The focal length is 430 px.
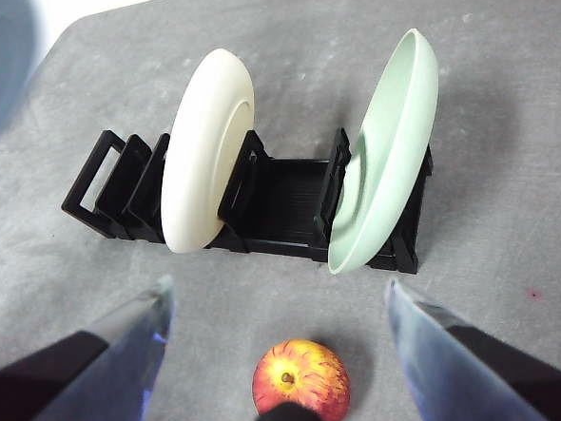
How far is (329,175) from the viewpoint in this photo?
1.336 feet

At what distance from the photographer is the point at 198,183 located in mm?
343

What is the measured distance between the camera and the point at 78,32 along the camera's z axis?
0.93 meters

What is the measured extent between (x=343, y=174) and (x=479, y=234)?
139 mm

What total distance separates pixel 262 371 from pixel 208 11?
0.65 metres

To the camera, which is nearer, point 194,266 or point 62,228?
point 194,266

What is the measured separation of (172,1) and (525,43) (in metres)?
0.64

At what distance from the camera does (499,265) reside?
1.188ft

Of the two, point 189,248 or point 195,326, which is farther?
point 195,326

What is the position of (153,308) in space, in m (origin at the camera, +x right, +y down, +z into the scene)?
(-0.033, 0.025, 0.112)

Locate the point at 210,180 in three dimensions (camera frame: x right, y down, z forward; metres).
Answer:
(-0.059, -0.026, 0.359)

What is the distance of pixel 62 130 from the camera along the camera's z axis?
29.53 inches

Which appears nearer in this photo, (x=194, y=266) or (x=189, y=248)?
(x=189, y=248)

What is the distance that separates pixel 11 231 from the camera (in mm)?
658

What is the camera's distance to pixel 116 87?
75.0 cm

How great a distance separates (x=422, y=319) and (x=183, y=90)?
2.069 feet

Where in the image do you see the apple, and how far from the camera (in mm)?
(300, 377), 317 mm

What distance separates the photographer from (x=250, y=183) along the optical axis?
18.99 inches
